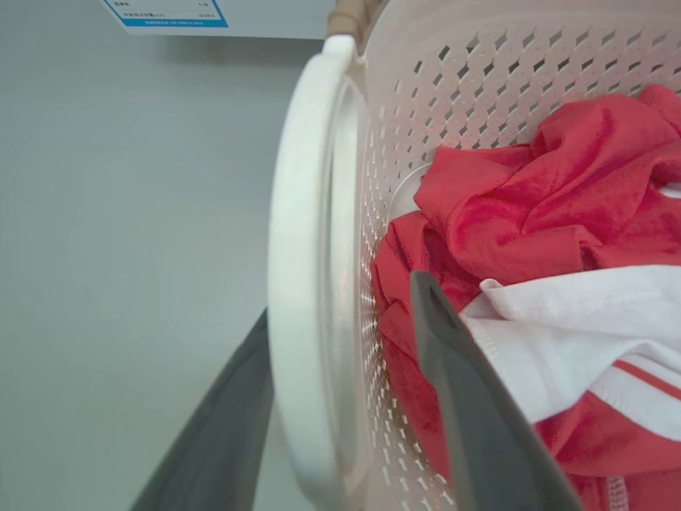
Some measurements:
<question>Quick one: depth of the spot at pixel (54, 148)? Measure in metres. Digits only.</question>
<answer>0.292</answer>
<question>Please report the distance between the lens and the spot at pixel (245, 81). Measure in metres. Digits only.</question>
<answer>0.291</answer>
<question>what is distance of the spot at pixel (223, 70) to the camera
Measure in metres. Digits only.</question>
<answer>0.294</answer>
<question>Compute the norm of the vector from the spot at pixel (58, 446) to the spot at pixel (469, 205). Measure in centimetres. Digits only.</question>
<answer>31.1</answer>
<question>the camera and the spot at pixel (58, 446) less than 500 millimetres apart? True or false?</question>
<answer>True</answer>
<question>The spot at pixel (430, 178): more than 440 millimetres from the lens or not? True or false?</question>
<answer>False</answer>
